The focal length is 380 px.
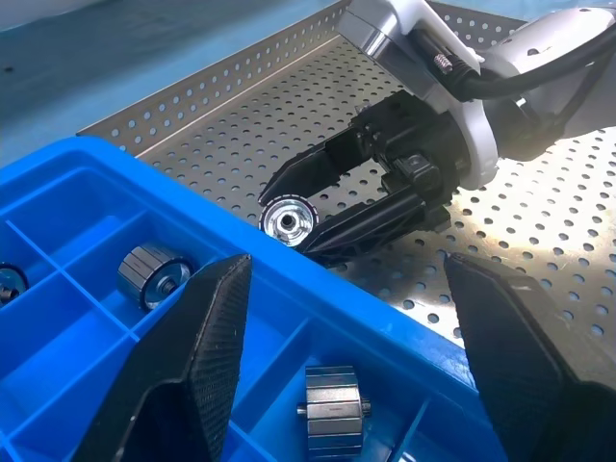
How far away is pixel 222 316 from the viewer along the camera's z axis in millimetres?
77

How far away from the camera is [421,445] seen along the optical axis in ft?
0.505

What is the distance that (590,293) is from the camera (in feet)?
0.704

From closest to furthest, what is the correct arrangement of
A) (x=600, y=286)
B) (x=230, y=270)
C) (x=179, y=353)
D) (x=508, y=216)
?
(x=179, y=353), (x=230, y=270), (x=600, y=286), (x=508, y=216)

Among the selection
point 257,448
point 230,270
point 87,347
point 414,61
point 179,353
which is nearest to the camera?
point 179,353

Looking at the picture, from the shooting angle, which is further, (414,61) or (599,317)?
(599,317)

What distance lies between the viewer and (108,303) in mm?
202

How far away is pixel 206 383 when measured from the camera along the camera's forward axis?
0.221 ft

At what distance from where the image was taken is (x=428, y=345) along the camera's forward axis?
0.134 m

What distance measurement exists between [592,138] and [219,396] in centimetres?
37.7

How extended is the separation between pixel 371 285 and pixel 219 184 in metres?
0.140

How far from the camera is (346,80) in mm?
386

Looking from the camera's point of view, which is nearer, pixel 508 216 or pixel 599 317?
pixel 599 317

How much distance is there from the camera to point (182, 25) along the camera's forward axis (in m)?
0.484

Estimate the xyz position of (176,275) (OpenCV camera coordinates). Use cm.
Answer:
(-6.7, 2.1, 19.3)

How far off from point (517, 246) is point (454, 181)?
0.089 meters

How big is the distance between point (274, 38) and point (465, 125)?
288 mm

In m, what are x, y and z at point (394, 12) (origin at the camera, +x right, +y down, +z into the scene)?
(0.034, -0.087, 0.145)

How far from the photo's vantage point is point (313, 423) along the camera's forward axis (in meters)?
0.139

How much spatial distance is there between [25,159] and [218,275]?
19.6 cm

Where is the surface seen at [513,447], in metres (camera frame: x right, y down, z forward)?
(0.039, 0.041, 0.071)

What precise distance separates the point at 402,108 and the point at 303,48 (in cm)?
27.6

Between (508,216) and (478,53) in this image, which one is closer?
(478,53)
